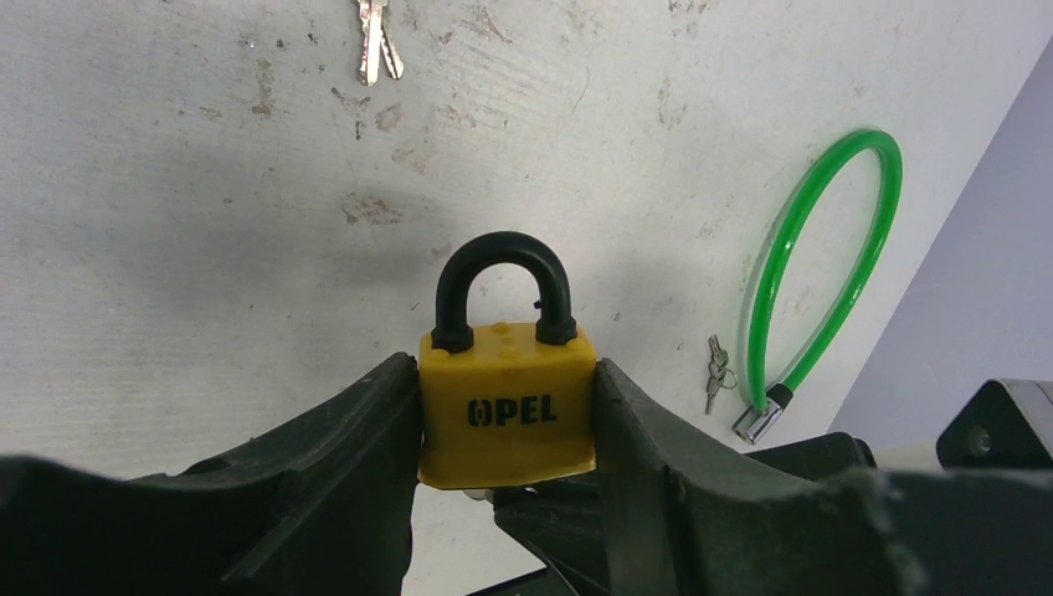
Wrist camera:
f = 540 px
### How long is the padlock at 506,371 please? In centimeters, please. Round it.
about 6 cm

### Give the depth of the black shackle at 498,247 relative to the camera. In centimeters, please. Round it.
about 13 cm

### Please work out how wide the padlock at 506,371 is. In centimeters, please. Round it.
about 4 cm

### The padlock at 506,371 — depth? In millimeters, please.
about 127 mm

